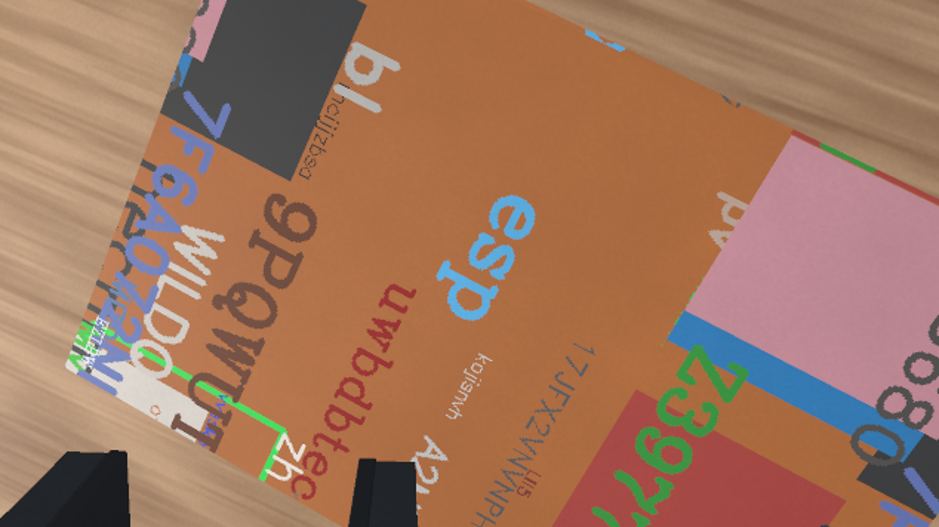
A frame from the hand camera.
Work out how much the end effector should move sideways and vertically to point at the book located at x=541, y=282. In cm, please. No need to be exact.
Shift it 5 centimeters to the right and 2 centimeters up.
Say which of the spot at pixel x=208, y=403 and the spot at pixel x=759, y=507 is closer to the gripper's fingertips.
The spot at pixel x=208, y=403 is nearest.
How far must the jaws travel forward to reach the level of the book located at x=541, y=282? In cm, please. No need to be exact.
5 centimeters more.
